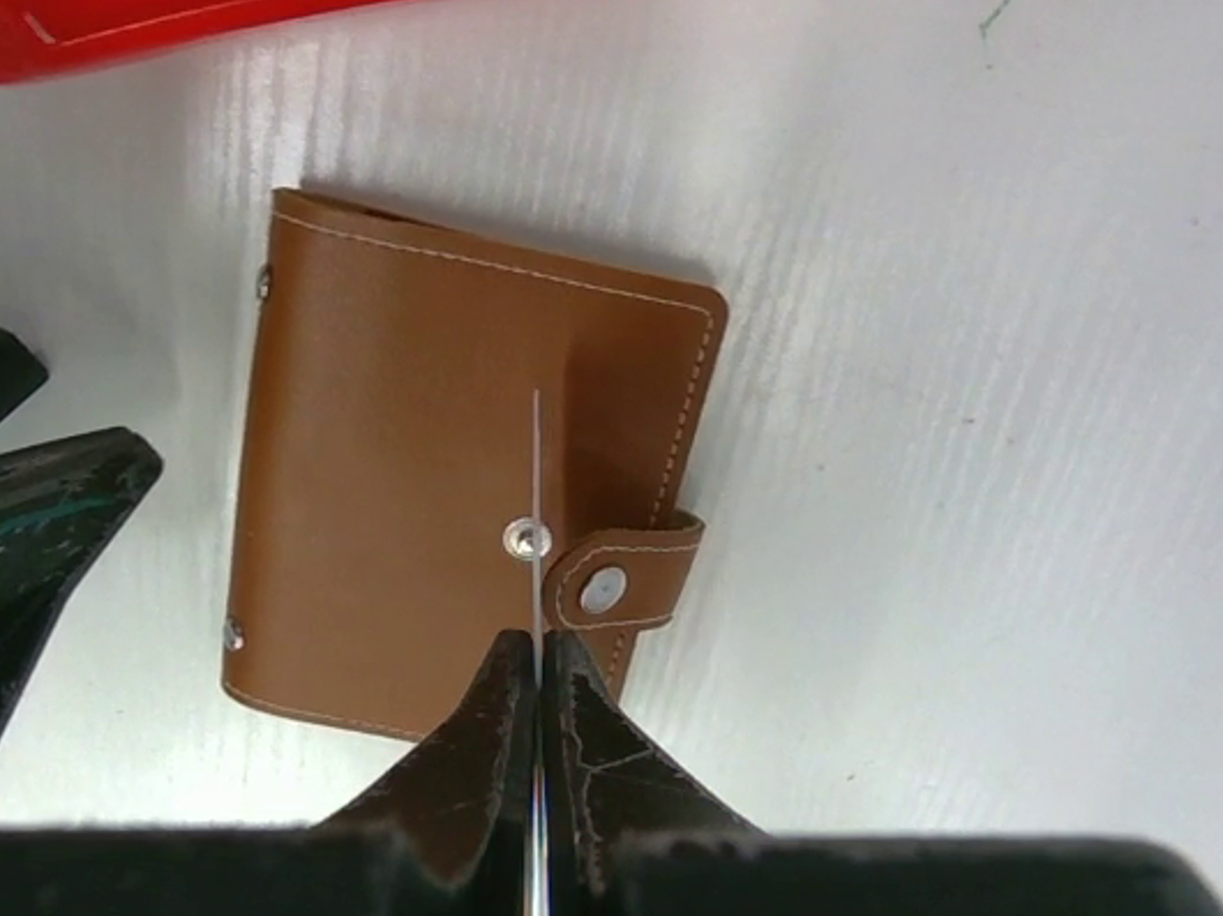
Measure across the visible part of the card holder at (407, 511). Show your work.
True size ~ 8.1 cm
Opposite edges: (243, 451), (676, 502)
Apparent size = sqrt((676 - 243)**2 + (502 - 451)**2) = 436 px
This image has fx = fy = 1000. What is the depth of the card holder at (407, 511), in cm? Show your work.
Depth = focal length * true size / apparent size = 1000 * 8.1 / 436 = 18.6 cm
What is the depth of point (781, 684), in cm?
21.3
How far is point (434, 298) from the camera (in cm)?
16.9
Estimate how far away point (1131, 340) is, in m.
0.178
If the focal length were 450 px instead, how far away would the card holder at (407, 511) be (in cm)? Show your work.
Depth = focal length * true size / apparent size = 450 * 8.1 / 436 = 8.4 cm
